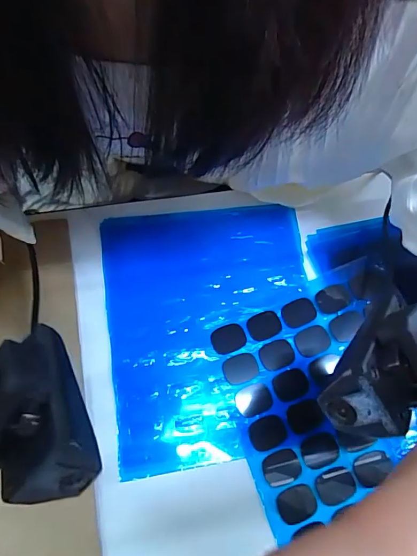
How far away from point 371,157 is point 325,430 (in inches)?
6.93

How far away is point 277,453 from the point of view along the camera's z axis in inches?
10.54

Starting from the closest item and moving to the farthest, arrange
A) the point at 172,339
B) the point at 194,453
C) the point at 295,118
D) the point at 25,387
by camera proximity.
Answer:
the point at 25,387, the point at 295,118, the point at 194,453, the point at 172,339

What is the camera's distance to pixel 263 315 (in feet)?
0.986

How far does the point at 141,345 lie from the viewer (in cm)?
28.6

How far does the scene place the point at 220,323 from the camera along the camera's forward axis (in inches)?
11.65

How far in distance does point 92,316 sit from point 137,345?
39mm

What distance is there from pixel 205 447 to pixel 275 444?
0.047 metres

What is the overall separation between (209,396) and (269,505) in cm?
7.5

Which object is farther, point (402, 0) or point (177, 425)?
point (177, 425)

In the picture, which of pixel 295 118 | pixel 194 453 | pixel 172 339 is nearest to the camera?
pixel 295 118

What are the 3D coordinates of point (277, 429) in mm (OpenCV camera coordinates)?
(46, 101, 273)

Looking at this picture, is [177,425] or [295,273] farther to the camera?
[295,273]

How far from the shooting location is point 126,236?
0.322m

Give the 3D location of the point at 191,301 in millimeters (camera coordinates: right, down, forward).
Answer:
(-12, 18, 302)

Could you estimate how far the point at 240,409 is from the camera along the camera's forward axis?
27.5cm

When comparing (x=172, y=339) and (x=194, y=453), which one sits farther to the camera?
(x=172, y=339)

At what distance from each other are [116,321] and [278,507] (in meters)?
0.161

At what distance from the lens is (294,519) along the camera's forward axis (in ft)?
0.836

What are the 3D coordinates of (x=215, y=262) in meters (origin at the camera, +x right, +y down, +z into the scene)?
(0.006, -0.012, 0.318)

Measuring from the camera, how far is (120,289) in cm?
30.2

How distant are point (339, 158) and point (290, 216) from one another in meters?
0.097

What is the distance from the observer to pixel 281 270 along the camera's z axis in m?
0.316
